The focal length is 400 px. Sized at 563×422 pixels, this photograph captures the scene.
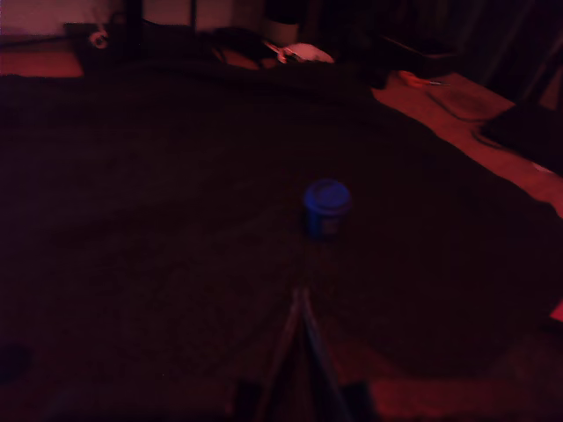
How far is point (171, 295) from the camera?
0.258 metres

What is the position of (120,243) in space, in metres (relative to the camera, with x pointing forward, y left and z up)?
(0.282, 0.116, -0.021)

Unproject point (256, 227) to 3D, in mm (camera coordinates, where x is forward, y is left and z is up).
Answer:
(320, 22, -10)

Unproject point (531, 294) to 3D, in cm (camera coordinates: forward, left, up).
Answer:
(31.6, -19.6, -6.4)

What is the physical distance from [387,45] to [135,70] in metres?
0.416

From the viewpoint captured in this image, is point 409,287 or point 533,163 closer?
point 409,287

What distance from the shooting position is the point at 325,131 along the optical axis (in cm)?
45.3

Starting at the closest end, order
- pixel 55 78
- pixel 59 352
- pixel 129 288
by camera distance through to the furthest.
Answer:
pixel 59 352 < pixel 129 288 < pixel 55 78

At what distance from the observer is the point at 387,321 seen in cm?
27.3

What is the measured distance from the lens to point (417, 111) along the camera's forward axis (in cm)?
56.1

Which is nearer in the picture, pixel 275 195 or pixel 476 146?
pixel 275 195

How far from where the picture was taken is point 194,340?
0.237m

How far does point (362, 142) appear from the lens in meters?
0.450

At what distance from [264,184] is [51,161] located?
7.08 inches

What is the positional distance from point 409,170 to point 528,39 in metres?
0.851

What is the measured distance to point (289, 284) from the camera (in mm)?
282

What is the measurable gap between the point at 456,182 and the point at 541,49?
86.6 cm

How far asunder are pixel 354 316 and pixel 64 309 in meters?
0.182

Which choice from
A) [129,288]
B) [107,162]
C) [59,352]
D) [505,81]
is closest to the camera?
[59,352]

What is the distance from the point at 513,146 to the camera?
1.676ft

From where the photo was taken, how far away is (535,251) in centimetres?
36.1

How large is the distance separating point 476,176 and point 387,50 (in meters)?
0.324

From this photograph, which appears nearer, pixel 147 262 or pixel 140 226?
pixel 147 262
